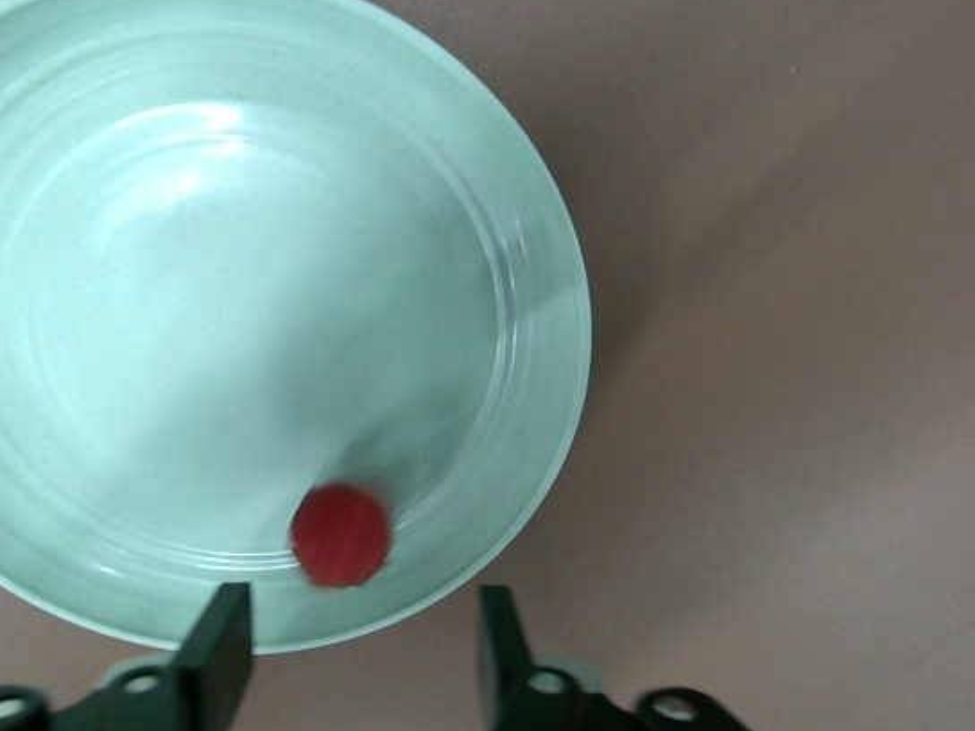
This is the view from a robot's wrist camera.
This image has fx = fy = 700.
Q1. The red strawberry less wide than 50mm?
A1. Yes.

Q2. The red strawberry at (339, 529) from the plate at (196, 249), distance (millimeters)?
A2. 92

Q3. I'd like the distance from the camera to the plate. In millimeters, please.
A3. 193

